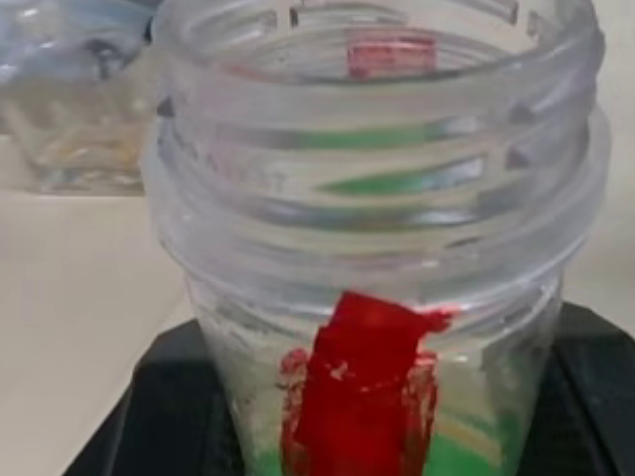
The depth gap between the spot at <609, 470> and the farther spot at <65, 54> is 0.405 m.
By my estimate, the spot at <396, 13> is 0.074 m from the camera.
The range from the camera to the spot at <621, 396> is 0.068 m.
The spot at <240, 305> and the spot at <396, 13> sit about 0.030 m from each other.
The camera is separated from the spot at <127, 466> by 0.064 m.
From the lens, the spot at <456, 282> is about 0.063 m away.
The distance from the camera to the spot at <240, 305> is 0.065 m.
